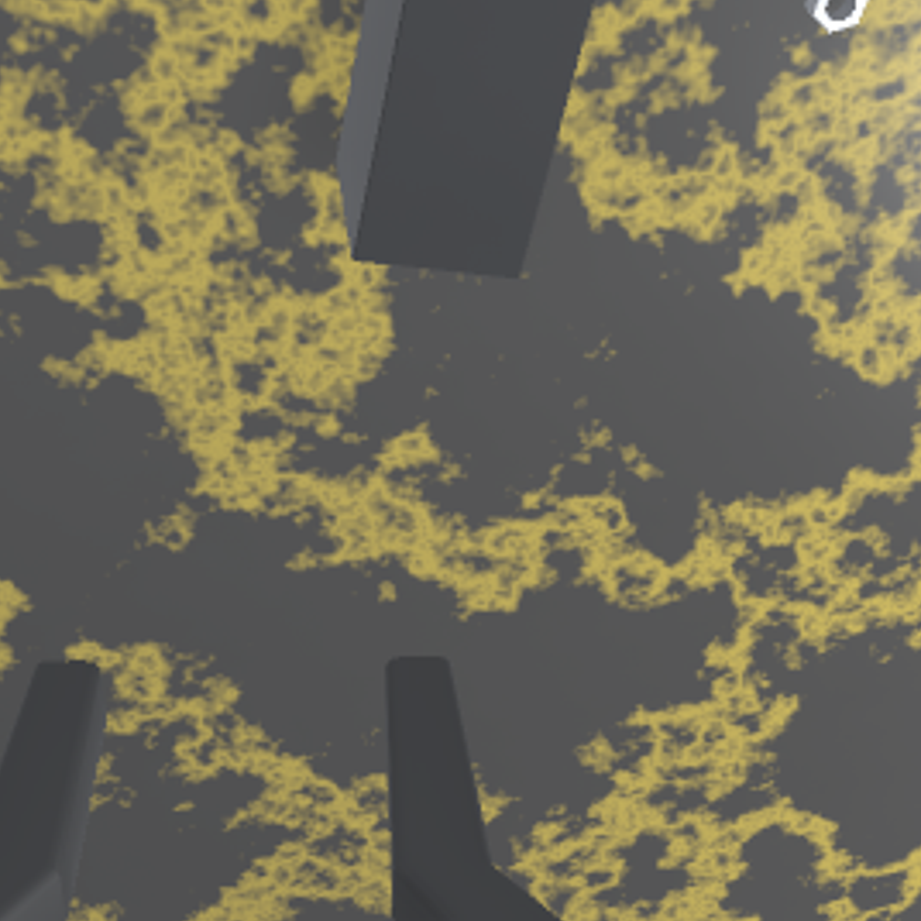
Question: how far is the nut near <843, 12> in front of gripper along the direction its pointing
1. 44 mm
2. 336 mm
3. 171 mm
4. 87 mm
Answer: 2.

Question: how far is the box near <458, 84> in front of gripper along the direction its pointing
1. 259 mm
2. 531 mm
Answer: 1.

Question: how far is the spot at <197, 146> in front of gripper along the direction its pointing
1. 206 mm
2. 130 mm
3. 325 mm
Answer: 3.

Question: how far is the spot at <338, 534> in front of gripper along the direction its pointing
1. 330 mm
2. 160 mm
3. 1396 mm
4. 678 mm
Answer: 1.

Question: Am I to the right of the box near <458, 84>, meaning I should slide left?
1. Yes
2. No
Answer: 2.

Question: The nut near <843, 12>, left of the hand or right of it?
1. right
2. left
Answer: 1.

